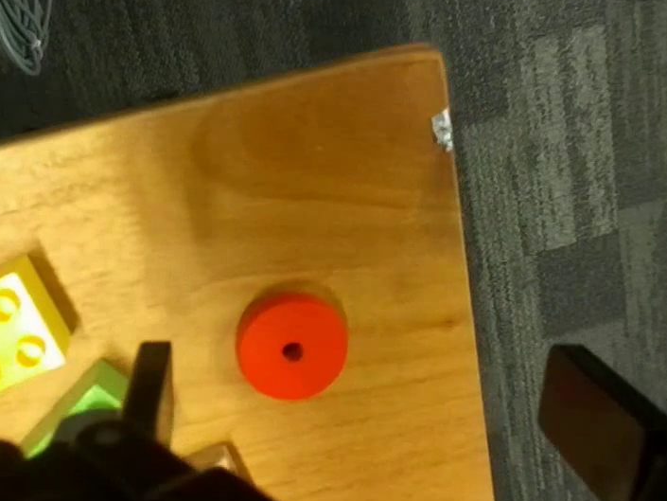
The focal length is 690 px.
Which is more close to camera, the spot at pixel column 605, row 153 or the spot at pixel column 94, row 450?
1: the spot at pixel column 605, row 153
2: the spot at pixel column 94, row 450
2
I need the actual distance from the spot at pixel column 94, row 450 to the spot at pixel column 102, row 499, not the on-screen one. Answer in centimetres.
0.8 centimetres
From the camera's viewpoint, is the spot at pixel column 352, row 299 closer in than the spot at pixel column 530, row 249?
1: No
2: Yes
2
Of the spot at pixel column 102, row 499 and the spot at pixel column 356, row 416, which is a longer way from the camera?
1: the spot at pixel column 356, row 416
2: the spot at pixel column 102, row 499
1
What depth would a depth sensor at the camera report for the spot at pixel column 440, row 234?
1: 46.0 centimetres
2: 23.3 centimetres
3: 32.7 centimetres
2
